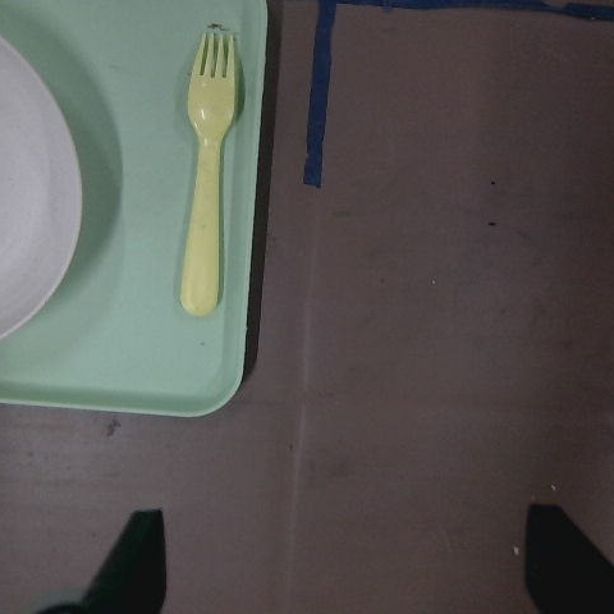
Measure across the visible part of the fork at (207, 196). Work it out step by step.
True size ≈ 16.4 cm
Edge pixels: (203, 315), (214, 33)
Size in the image = sqrt((214 - 203)^2 + (315 - 33)^2) = 282 px
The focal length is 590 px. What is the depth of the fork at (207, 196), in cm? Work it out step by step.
Distance = focal length * true size / size in the image = 590 * 16.4 / 282 = 34.3 cm
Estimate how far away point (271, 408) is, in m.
0.393
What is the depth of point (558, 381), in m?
0.391
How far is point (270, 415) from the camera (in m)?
0.394
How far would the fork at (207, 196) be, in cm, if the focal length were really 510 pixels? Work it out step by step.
Distance = focal length * true size / size in the image = 510 * 16.4 / 282 = 29.7 cm
